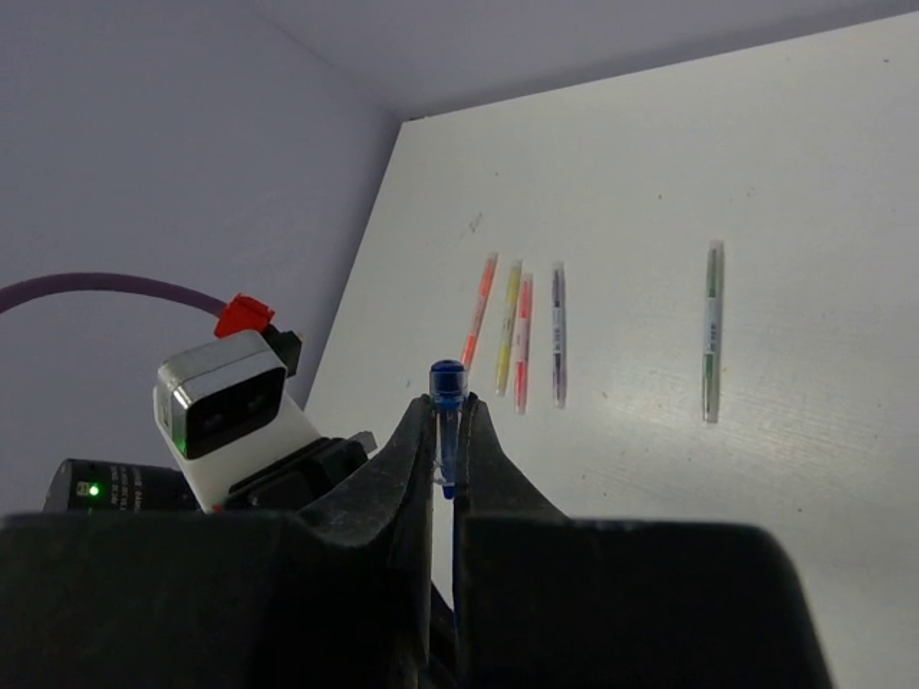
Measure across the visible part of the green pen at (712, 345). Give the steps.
Actual span ≈ 15.6 cm
Opposite edges: (710, 422), (715, 240)
Span in pixels = √((715 − 710)² + (422 − 240)²) = 182 px
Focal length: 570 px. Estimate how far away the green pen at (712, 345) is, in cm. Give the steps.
Depth = focal length × actual span / span in pixels = 570 × 15.6 / 182 = 48.9 cm
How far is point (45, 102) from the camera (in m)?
0.622
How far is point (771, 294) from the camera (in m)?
0.436
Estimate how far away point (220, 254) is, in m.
0.768
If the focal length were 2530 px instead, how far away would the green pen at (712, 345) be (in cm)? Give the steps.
Depth = focal length × actual span / span in pixels = 2530 × 15.6 / 182 = 216.9 cm
